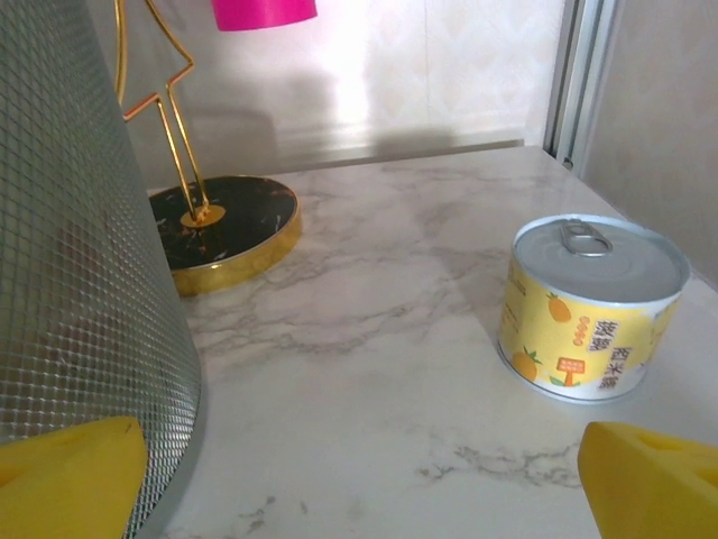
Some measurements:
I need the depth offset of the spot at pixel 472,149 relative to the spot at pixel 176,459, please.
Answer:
12.6 inches
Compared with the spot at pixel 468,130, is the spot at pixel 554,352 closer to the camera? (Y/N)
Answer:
Y
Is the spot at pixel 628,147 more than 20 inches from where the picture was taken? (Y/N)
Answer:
N
